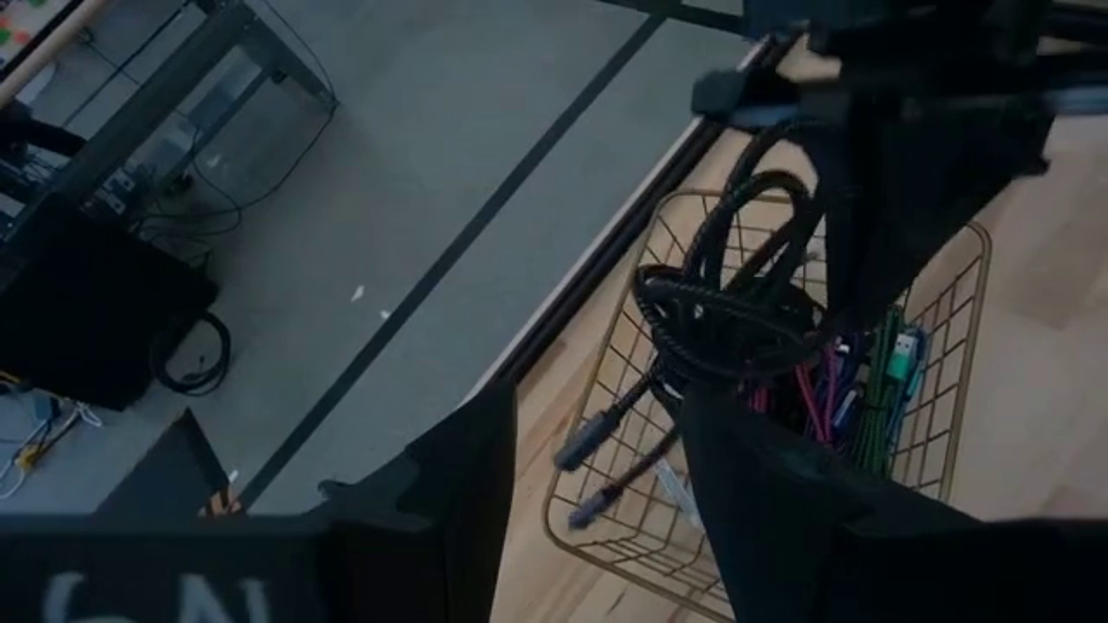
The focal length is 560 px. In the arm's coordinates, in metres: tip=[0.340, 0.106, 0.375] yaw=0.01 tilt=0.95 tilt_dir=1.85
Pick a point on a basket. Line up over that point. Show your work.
Basket: at (644, 542)
Spot straight below the gripper: (751, 594)
Gap right in the picture ~ -0.078 m
Gap up in the picture ~ 0.042 m
Picture right, in the arm's axes = (cos(yaw), sin(yaw)) = (cos(0.01), sin(0.01)) = (1.000, 0.010)
Picture up, in the arm's axes = (-sin(yaw), cos(yaw)) = (-0.010, 1.000)
Move = gap right * picture right + gap up * picture up = -0.078 * (1.000, 0.010) + 0.042 * (-0.010, 1.000) = (-0.078, 0.041) m
New position = tip + move = (0.340, 0.106) + (-0.078, 0.041) = (0.262, 0.147) m
Distance to move = sqrt((-0.078)**2 + 0.041**2) = 0.088 m
Lined up before moving (within 0.02 m)? 0.088 >= 0.02, so no
